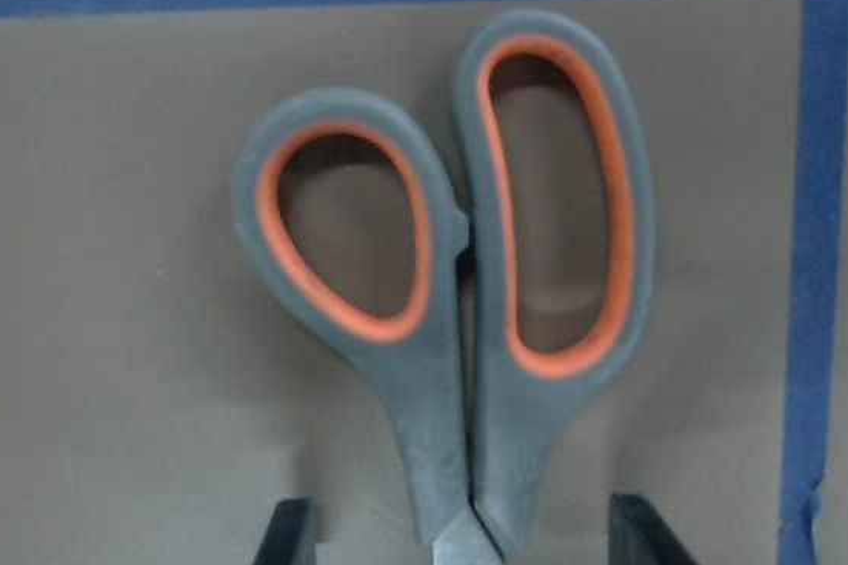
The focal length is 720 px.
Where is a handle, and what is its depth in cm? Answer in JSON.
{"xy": [528, 388], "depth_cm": 14.0}
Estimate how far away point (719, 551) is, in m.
0.16
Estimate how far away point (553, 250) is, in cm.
14.5
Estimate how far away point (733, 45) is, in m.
0.14
